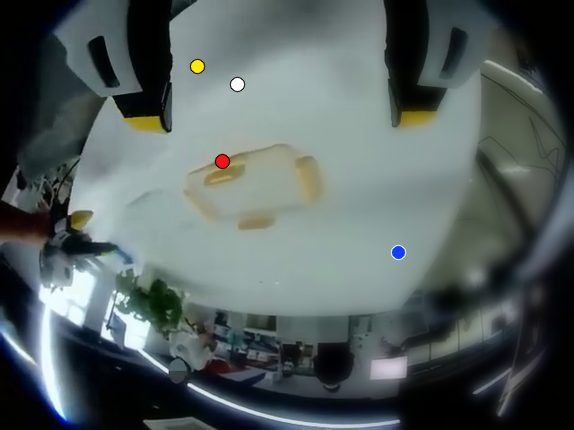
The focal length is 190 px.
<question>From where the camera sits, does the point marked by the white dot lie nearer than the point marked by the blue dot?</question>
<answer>Yes.</answer>
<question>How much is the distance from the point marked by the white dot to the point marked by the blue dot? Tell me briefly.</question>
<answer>About 421 mm apart.</answer>
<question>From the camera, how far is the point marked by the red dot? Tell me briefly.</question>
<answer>Close to 232 mm.</answer>
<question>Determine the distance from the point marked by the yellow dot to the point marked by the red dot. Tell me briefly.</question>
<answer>About 129 mm apart.</answer>
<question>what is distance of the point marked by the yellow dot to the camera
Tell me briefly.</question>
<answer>The depth is 138 mm.</answer>
